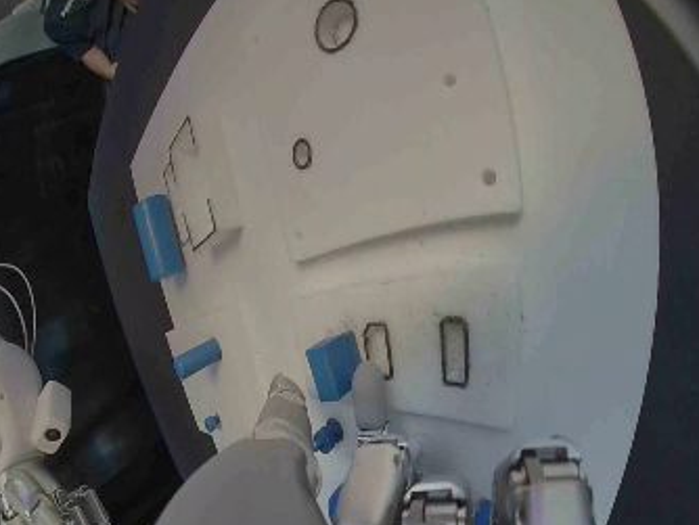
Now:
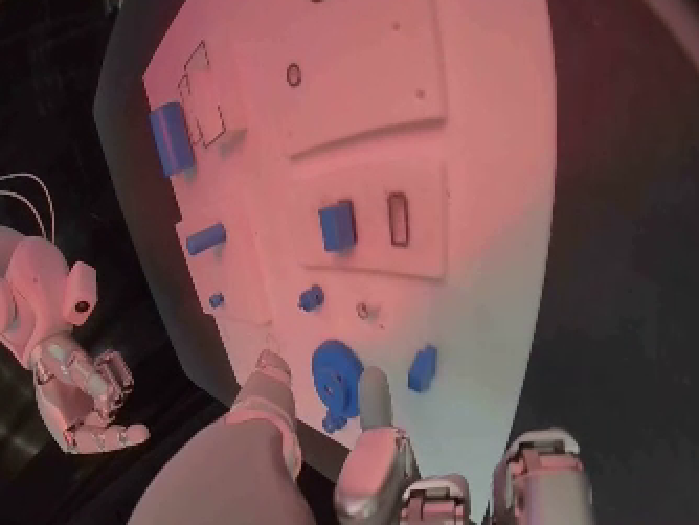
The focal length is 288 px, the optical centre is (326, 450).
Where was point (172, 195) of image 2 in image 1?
[163, 301]
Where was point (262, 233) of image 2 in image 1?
[264, 356]
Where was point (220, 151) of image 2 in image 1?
[212, 254]
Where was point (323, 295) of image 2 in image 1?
[343, 435]
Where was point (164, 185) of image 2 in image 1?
[154, 289]
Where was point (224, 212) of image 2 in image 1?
[219, 326]
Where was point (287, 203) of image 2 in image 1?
[296, 323]
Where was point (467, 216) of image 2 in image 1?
[547, 345]
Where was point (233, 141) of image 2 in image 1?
[226, 241]
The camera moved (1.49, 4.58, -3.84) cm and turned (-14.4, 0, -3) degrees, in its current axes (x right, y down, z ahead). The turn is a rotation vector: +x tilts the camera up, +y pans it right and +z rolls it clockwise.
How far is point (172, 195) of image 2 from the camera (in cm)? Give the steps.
In image 1: (163, 301)
Lens distortion: too large to triangulate
Estimated depth ≈ 28.3 cm
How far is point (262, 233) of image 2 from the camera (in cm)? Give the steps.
In image 1: (264, 356)
Lens distortion: too large to triangulate
Estimated depth ≈ 21.8 cm
